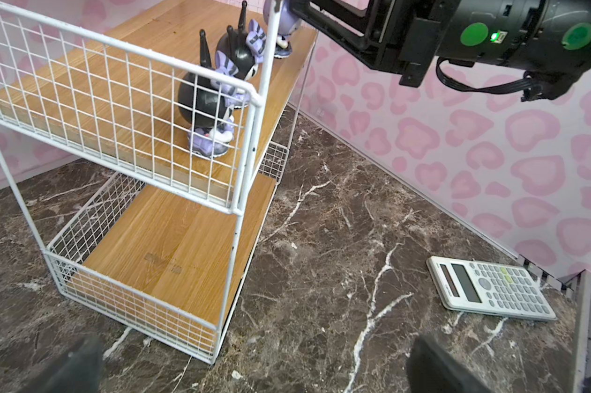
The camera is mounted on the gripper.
Q: Verify: TCP axis passes within 3.9 centimetres of the purple-and-black pointed-ear figurine near column 288, row 22. Answer yes or no.
A: No.
Q: How far must the end effector move forward until its tips are level with the purple-and-black pointed-ear figurine near column 288, row 22?
A: 21.2 centimetres.
